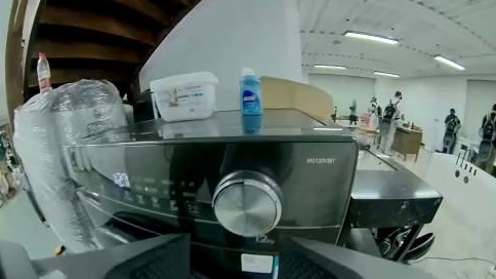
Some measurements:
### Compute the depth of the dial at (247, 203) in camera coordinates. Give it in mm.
The dial at (247, 203) sits about 129mm away.

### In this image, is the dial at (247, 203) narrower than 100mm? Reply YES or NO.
YES

